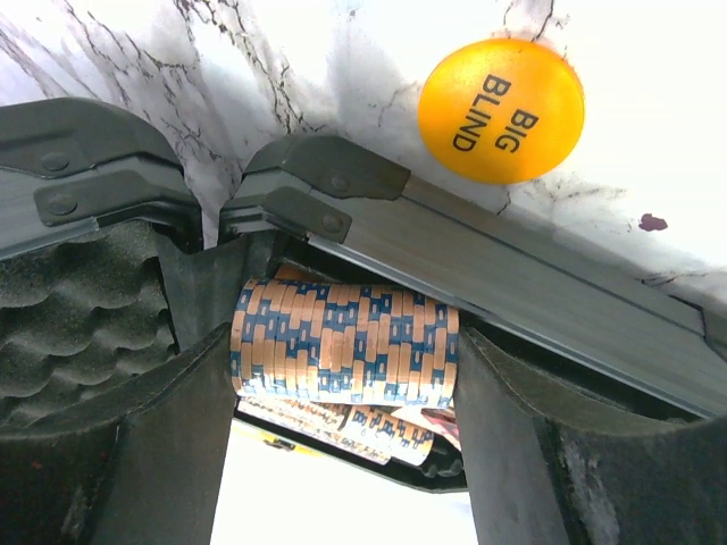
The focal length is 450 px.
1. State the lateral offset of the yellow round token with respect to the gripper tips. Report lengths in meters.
right: 0.046
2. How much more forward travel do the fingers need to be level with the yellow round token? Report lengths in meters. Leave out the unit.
0.040
